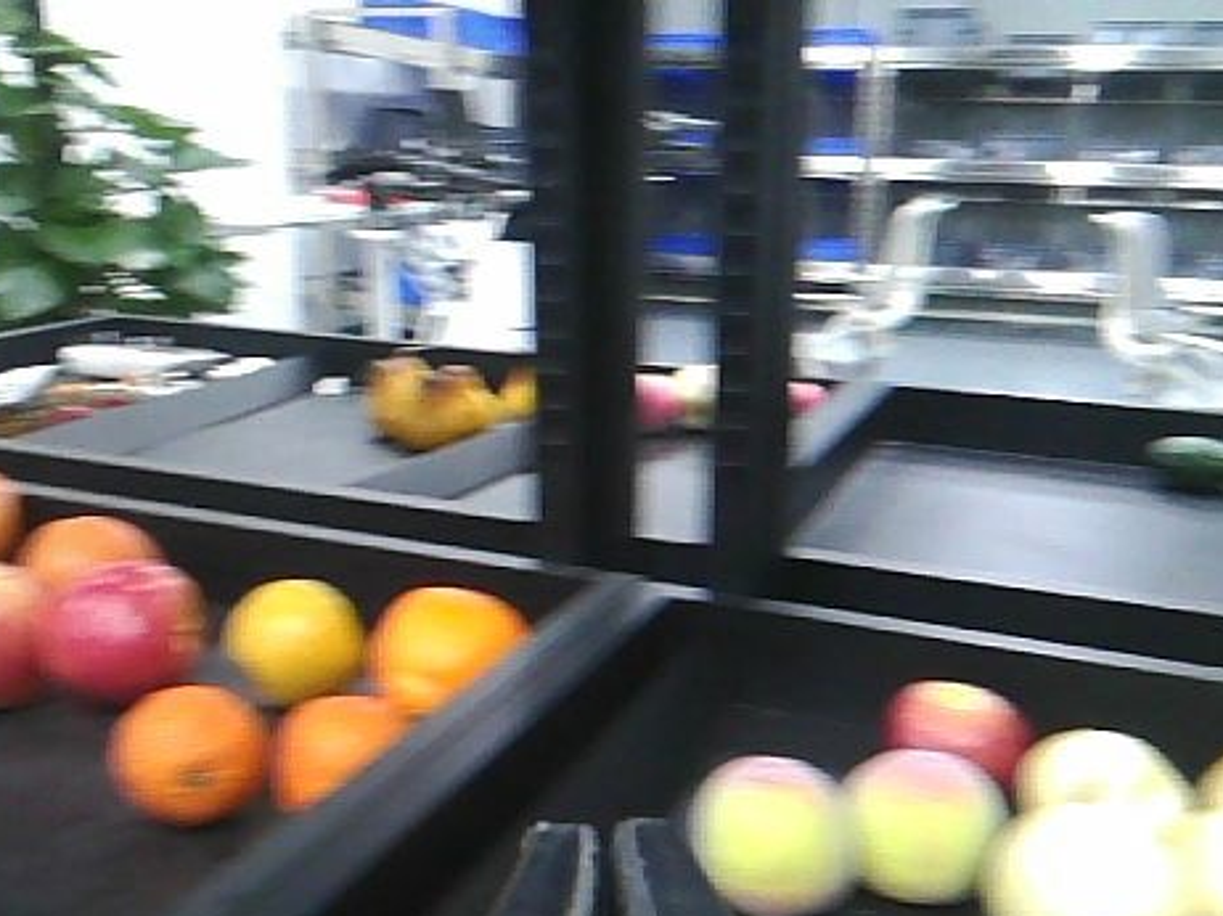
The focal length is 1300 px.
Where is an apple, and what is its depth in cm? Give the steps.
Location: (120, 634)
Edges: (120, 562), (120, 702)
Size in the image = 702 - 562 = 140 px
Real size ~ 8.9 cm
Depth = focal length * real size / size in the image = 1300 * 8.9 / 140 = 82.6 cm
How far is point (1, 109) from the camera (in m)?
2.70
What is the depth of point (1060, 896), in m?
0.57
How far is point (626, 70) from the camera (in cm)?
86.1
